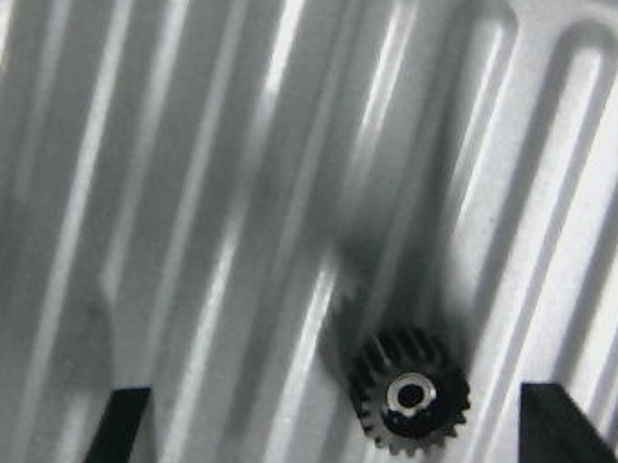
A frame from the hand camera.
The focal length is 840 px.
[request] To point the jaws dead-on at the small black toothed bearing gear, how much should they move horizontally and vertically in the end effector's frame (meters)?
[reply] 0.014 meters right / 0.008 meters up.
